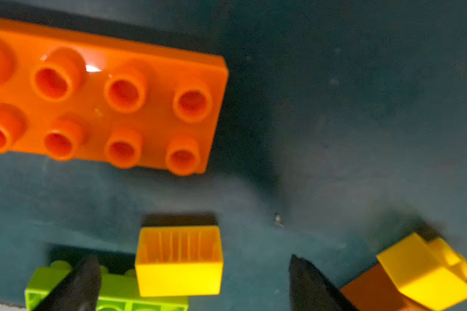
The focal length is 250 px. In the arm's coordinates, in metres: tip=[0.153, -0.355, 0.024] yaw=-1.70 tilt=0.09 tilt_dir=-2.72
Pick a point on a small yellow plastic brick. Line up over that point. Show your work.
Small yellow plastic brick: at (178, 264)
Where the gripper would land: (196, 272)
Offset right in the image ≈ -0.006 m
Offset up in the image ≈ 0.011 m
Image right, in the arm's axes = (cos(yaw), sin(yaw)) = (cos(-1.70), sin(-1.70)) = (-0.129, -0.992)
Image up, in the arm's axes = (-sin(yaw), cos(yaw)) = (0.992, -0.129)
Move = offset right × image right + offset up × image up = -0.006 × (-0.129, -0.992) + 0.011 × (0.992, -0.129) = (0.012, 0.005) m
Goal = tip + move = (0.153, -0.355) + (0.012, 0.005) = (0.165, -0.350) m
Length of the move = √(0.012² + 0.005²) = 0.013 m
Already lined up (within 0.02 m)? 0.013 < 0.02, so yes
